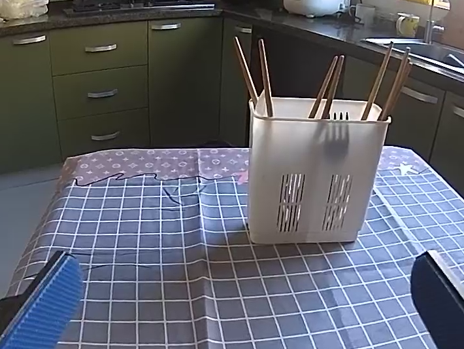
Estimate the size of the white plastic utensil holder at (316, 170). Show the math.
Actual span ≈ 13.5 cm
Edges: (249, 169), (375, 174)
Span in pixels = sqrt((375 - 249)^2 + (174 - 169)^2) = 126 px
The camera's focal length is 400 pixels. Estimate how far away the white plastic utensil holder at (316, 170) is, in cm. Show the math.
Depth = focal length * actual span / span in pixels = 400 * 13.5 / 126 = 42.9 cm
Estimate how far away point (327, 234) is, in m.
0.446
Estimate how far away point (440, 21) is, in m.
1.423
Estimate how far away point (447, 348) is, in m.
0.080
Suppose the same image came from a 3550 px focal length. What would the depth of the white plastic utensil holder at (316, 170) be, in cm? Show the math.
Depth = focal length * actual span / span in pixels = 3550 * 13.5 / 126 = 380.4 cm
